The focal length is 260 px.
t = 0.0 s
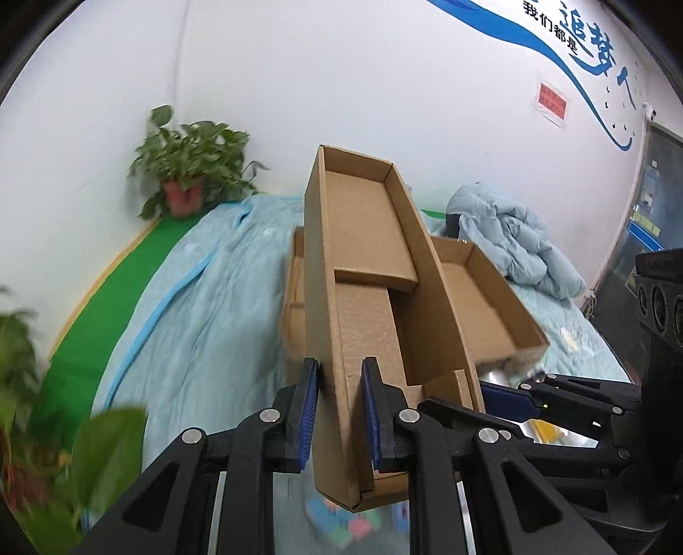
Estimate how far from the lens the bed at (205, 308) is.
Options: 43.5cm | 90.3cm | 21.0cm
43.5cm
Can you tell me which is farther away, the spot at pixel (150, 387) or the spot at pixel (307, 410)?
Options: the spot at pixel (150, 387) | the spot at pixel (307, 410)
the spot at pixel (150, 387)
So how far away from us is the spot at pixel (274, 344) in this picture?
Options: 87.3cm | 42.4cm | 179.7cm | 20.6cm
42.4cm
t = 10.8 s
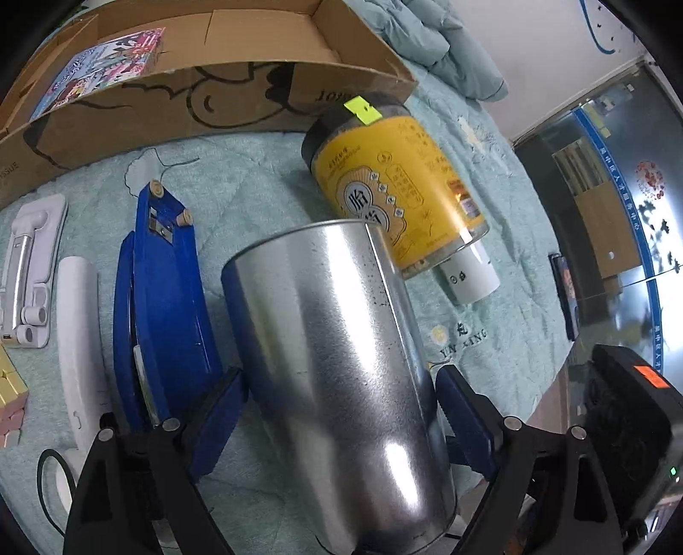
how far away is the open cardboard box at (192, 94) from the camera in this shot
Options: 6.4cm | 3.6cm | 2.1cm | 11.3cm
11.3cm
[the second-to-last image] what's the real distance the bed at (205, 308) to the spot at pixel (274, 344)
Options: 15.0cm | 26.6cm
15.0cm
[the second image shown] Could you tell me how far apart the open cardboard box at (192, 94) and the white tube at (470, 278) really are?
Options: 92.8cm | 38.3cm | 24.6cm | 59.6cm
24.6cm
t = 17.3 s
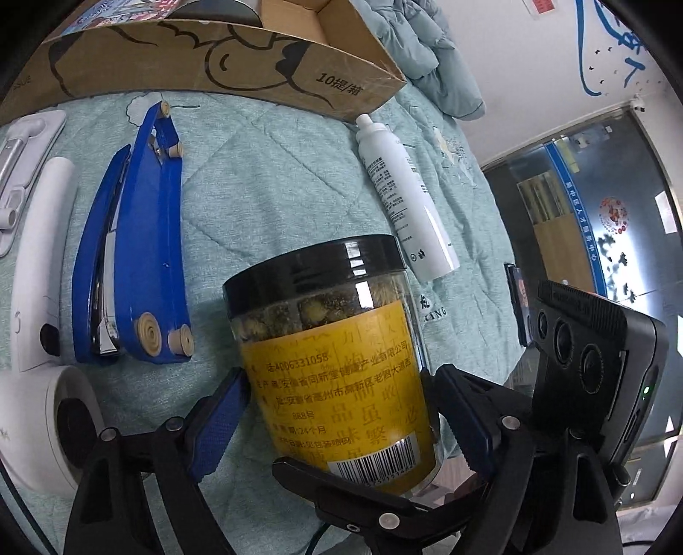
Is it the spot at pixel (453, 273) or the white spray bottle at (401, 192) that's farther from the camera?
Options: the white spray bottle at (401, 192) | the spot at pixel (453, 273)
the spot at pixel (453, 273)
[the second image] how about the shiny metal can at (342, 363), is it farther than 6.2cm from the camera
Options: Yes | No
Yes
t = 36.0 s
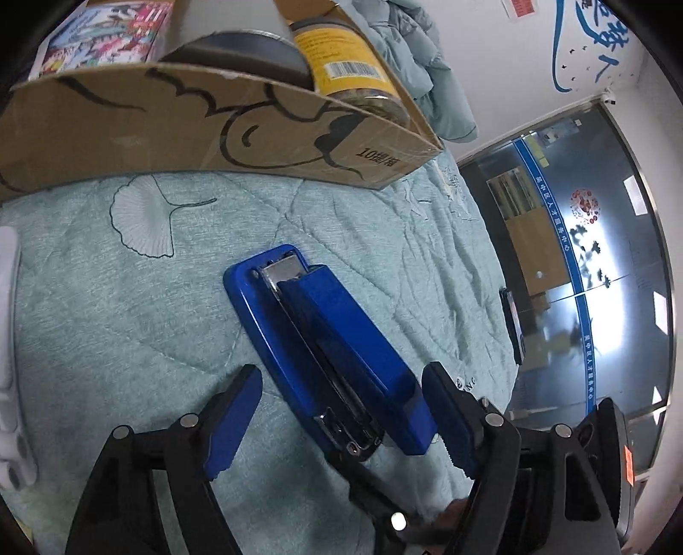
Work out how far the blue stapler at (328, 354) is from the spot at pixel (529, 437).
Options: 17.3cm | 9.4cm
9.4cm
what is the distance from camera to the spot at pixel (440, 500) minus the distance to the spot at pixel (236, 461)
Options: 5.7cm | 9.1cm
9.1cm
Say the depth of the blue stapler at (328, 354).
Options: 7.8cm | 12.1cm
12.1cm
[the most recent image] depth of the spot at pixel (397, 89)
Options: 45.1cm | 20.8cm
20.8cm
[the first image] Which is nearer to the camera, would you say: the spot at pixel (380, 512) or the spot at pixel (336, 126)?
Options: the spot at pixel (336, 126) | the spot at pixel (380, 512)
the spot at pixel (380, 512)
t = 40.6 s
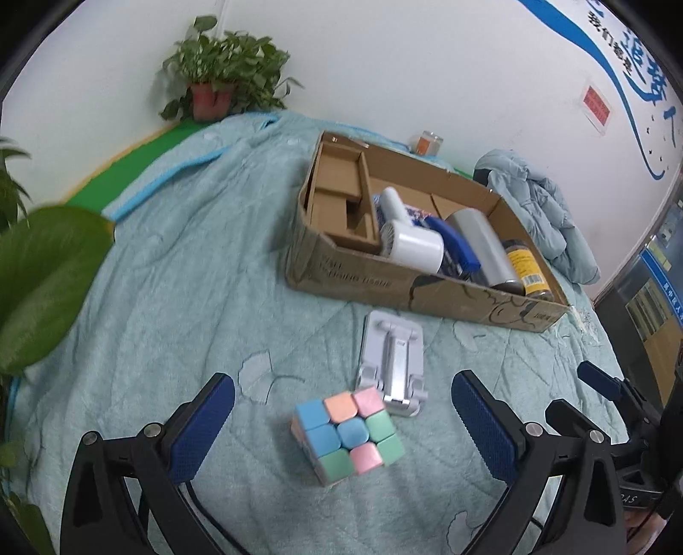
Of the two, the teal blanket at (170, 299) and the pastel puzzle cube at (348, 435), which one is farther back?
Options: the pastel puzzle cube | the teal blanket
the teal blanket
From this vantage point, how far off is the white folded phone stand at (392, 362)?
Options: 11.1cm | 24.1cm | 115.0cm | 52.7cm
24.1cm
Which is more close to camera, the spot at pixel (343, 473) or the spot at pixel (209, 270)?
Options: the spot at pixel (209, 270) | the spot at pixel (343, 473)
the spot at pixel (343, 473)
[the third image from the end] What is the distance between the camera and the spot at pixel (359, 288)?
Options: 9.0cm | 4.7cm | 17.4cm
9.0cm
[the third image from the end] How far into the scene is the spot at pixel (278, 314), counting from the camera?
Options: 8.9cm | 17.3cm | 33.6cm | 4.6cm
8.9cm
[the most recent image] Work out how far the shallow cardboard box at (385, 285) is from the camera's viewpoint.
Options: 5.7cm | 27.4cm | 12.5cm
27.4cm
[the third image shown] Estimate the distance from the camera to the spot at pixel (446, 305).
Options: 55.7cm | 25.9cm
25.9cm
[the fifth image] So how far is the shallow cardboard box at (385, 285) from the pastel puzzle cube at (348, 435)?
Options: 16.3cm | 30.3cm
16.3cm
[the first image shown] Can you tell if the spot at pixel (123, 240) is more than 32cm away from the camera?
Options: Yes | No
Yes
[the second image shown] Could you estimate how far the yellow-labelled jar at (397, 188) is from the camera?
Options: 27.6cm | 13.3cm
13.3cm
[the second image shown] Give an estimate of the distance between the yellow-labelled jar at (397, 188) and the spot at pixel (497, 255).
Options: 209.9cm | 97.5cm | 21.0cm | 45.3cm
21.0cm
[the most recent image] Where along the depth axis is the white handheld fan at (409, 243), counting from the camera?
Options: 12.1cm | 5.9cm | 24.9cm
24.9cm
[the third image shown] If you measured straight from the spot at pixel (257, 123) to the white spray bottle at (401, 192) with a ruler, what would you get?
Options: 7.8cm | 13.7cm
13.7cm
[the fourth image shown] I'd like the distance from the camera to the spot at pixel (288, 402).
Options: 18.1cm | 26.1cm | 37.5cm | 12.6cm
12.6cm
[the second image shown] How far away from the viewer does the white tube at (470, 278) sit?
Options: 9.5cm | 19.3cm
19.3cm
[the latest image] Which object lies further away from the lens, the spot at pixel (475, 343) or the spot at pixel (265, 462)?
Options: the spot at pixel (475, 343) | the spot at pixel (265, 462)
the spot at pixel (475, 343)
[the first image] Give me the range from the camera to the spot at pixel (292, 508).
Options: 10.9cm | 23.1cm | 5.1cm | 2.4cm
23.1cm
